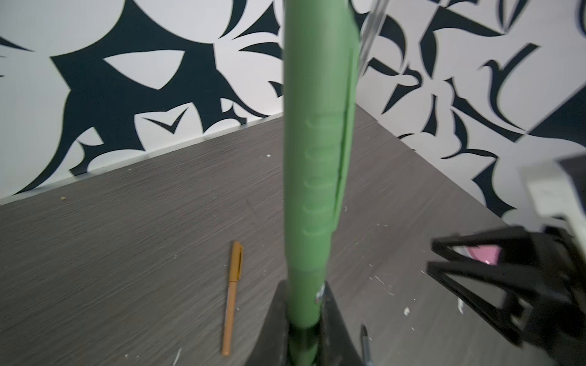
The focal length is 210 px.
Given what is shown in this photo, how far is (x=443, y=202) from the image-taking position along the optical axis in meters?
0.495

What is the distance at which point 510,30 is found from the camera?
1.335 feet

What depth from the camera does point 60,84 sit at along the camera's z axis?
1.057 feet

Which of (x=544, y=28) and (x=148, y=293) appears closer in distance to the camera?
(x=148, y=293)

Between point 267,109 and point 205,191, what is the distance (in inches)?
11.75

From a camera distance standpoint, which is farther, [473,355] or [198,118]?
[198,118]

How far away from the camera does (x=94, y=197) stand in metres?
0.372

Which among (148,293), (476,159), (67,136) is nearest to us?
(148,293)

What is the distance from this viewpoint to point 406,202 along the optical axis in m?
0.477

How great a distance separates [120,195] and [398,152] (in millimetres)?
654

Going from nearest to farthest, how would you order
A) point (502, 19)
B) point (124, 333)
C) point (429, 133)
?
point (124, 333) < point (502, 19) < point (429, 133)

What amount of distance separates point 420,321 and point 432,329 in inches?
0.80

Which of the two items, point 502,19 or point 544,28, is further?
point 502,19

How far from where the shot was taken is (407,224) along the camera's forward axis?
0.442 m

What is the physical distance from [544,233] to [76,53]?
60.2 centimetres

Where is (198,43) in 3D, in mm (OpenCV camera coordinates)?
(-177, -248, 391)

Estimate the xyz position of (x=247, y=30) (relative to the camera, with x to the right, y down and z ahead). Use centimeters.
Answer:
(-9.4, -29.9, 42.7)

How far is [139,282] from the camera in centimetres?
30.9

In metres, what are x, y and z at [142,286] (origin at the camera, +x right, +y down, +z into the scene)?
(-0.212, 0.136, 0.307)

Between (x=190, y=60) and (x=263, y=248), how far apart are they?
0.362 m

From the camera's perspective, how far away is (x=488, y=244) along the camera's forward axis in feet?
0.661

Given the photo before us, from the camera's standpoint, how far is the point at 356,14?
56.9cm

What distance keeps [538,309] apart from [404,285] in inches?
9.02
